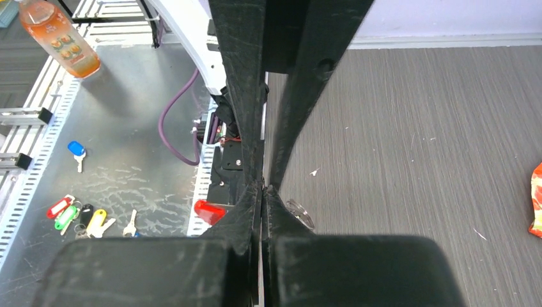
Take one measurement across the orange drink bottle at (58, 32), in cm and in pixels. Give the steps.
Real span ≈ 7.9 cm
Opposite edges: (43, 48), (70, 21)
Apparent span = √((70 − 43)² + (48 − 21)²) = 38 px
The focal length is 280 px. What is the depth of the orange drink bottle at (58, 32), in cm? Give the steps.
Depth = focal length × real span ÷ apparent span = 280 × 7.9 ÷ 38 = 58.2 cm
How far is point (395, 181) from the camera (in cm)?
50.9
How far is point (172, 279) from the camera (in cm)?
3.2
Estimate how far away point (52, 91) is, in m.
0.67
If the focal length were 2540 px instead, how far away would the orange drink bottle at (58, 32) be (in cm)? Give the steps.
Depth = focal length × real span ÷ apparent span = 2540 × 7.9 ÷ 38 = 528.1 cm
